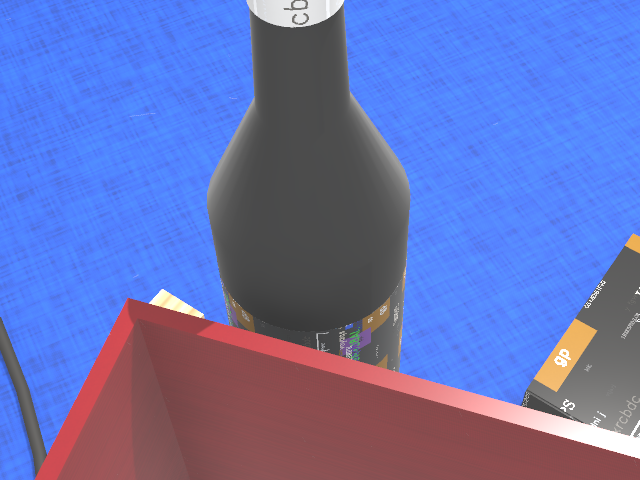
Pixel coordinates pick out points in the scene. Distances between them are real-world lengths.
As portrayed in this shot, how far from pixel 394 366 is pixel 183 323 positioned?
0.400 feet

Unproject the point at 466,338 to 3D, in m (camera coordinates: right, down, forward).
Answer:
(0.079, 0.053, 0.572)

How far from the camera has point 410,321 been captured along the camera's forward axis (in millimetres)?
579

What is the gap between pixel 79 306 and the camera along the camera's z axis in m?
0.591

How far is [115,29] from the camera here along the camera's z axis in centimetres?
71.9

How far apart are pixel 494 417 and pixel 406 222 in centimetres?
7.9

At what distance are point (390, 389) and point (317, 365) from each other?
2.7 cm

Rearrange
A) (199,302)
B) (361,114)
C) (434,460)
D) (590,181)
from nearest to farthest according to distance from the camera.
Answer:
1. (361,114)
2. (434,460)
3. (199,302)
4. (590,181)

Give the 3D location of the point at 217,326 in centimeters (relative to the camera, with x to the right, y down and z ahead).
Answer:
(-3.7, 3.1, 38.3)

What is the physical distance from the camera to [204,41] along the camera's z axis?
71.0cm

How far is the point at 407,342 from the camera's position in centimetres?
57.1

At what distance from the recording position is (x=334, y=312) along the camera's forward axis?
0.394 meters

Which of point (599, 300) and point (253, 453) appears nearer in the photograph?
point (253, 453)

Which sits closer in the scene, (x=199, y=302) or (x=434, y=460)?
(x=434, y=460)

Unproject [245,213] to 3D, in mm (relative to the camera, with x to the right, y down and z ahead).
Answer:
(-26, -9, 369)

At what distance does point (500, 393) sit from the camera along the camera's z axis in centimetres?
55.2

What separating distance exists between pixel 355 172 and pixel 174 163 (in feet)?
1.009

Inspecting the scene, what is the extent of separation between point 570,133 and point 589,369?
17.5cm

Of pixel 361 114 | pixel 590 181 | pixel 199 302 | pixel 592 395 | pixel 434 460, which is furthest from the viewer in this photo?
pixel 590 181

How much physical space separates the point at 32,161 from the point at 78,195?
0.138 feet

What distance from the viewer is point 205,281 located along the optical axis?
1.962 ft

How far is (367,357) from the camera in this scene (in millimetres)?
433

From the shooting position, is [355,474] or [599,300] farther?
[599,300]
